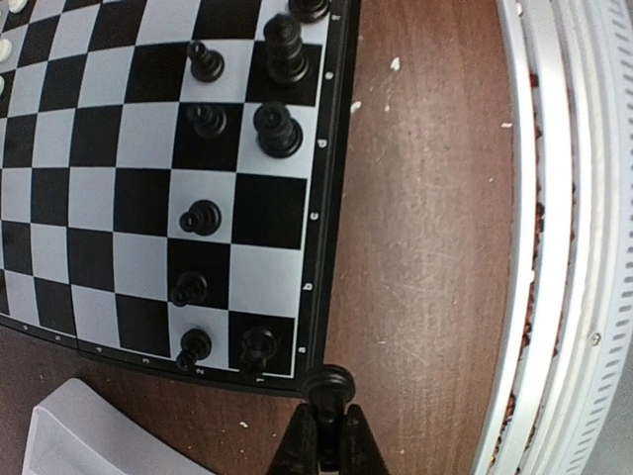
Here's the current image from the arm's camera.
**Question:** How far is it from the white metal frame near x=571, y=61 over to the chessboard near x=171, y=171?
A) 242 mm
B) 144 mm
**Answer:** A

